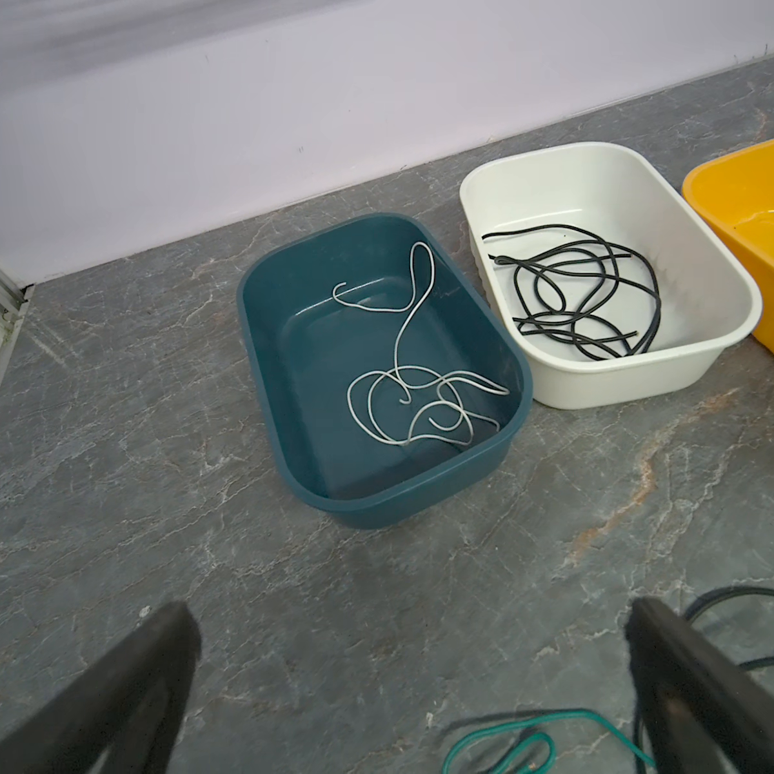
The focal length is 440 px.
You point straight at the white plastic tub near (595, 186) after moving 0.19 m to the right and 0.06 m up.
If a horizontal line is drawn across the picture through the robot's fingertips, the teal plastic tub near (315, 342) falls above it.
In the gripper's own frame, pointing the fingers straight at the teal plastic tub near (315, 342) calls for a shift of 0.07 m to the left and 0.06 m down.
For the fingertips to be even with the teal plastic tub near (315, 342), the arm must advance 0.31 m.
